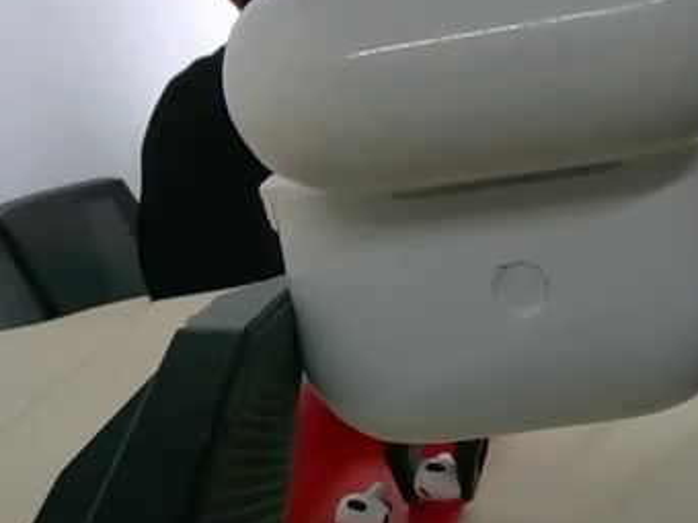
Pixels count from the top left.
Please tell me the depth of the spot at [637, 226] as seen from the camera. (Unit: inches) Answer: Its depth is about 3.2in.
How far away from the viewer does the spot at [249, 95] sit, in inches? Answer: 3.2in from the camera.
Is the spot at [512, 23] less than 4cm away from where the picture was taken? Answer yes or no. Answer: no
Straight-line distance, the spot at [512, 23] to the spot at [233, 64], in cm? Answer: 2.8cm or so.
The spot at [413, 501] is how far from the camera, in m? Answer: It's roughly 0.294m from the lens.
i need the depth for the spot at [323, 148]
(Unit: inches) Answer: I'd say 3.1in.
